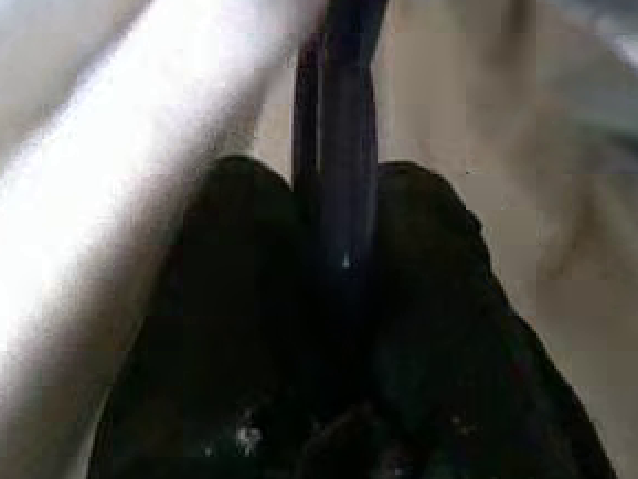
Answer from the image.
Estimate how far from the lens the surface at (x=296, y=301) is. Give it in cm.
7.1 cm

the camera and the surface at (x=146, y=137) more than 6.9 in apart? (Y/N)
N

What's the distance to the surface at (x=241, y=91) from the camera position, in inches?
2.9 in

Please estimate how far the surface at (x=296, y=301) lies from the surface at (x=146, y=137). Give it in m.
0.019 m

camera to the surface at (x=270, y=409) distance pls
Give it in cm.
6.3 cm

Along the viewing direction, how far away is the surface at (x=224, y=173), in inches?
3.2 in

